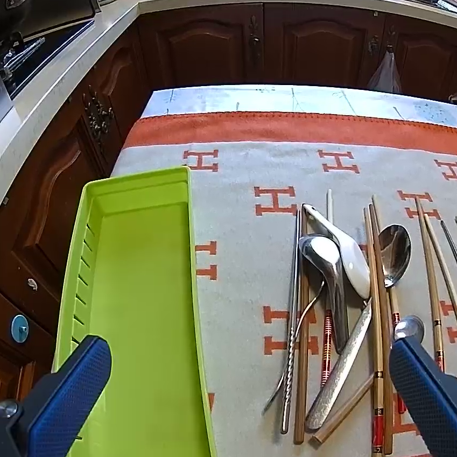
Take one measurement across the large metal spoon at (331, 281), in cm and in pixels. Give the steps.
Actual size: about 9.1 cm
Opposite edges: (313, 234), (348, 326)
Size in the image = sqrt((348 - 313)^2 + (326 - 234)^2) = 98 px
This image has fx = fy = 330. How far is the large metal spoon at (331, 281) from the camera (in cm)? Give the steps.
Depth = focal length * actual size / size in the image = 330 * 9.1 / 98 = 30.6 cm
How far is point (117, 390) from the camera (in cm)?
24.4
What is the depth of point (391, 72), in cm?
86.8
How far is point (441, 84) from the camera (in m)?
0.909
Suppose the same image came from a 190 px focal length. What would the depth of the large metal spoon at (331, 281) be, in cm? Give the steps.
Depth = focal length * actual size / size in the image = 190 * 9.1 / 98 = 17.6 cm
